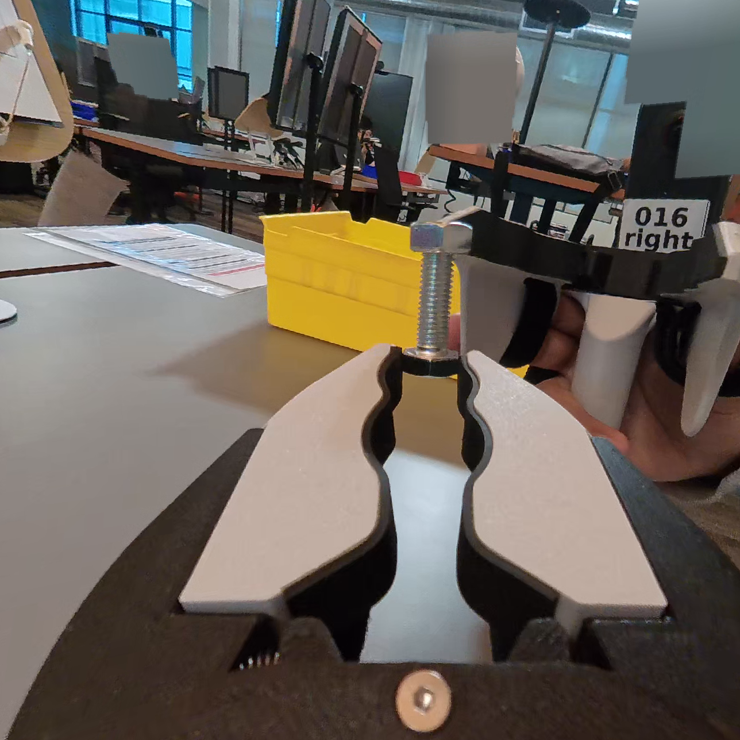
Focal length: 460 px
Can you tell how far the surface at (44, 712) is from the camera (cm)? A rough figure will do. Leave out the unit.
6

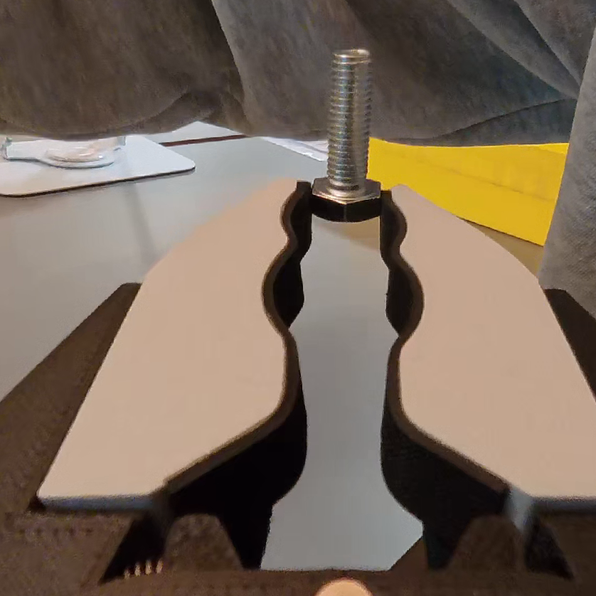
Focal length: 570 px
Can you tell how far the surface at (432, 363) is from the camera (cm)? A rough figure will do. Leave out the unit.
8

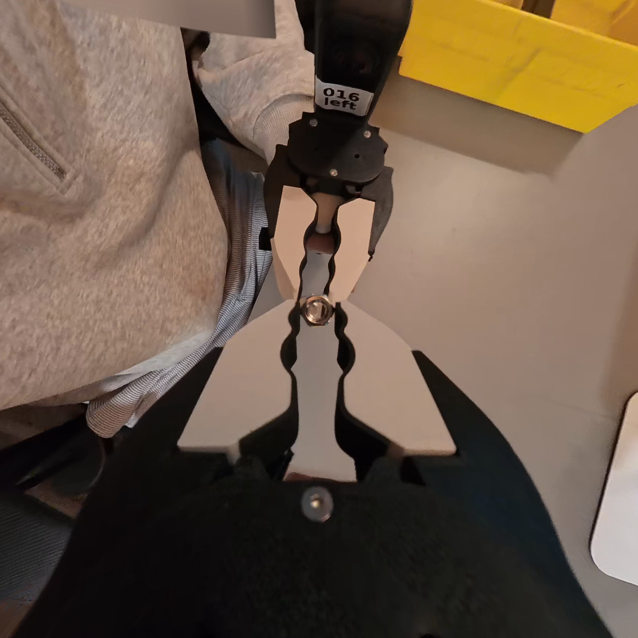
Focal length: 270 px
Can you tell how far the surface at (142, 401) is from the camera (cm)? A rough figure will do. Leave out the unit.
38

